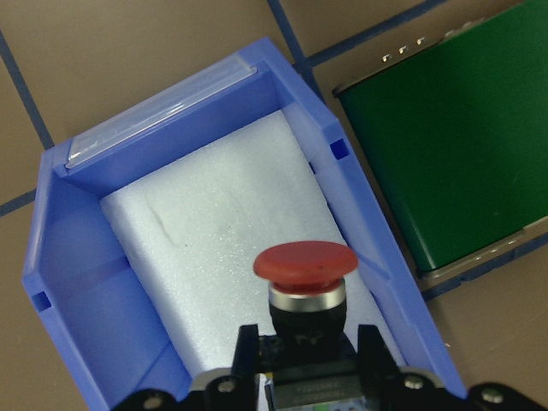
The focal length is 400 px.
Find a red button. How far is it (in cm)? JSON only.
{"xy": [306, 267], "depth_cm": 14.6}
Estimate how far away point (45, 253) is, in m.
0.26
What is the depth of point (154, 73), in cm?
35.9
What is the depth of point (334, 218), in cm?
33.9
